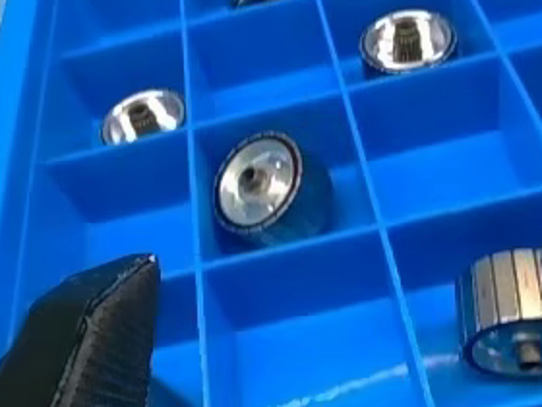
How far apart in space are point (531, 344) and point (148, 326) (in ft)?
0.414

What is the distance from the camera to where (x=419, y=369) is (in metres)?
0.189

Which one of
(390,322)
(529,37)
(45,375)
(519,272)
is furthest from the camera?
(529,37)

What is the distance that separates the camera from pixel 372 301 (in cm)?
23.2

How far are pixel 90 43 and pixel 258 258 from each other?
141mm

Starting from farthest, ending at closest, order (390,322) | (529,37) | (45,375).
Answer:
1. (529,37)
2. (390,322)
3. (45,375)

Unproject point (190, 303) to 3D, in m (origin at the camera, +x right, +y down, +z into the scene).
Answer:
(-0.023, 0.028, 0.219)

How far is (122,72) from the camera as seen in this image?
0.279 metres

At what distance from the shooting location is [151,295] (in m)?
0.100

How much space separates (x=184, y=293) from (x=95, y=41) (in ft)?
0.453

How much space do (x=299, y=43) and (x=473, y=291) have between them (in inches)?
4.86

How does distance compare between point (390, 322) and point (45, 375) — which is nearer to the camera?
point (45, 375)

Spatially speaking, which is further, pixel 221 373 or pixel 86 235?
pixel 86 235

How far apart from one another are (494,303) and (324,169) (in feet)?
0.249

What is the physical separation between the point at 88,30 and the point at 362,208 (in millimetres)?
138

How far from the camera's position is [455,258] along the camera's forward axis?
219mm

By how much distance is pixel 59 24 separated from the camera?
282 millimetres

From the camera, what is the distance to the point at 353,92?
242mm

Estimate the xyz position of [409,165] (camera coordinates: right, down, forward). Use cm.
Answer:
(4.7, -1.3, 26.0)

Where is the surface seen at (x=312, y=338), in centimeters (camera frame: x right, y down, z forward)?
(1.2, 4.0, 23.1)

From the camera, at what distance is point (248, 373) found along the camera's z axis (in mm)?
227

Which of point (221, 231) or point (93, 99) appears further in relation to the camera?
point (93, 99)

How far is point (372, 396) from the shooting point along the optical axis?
217 millimetres
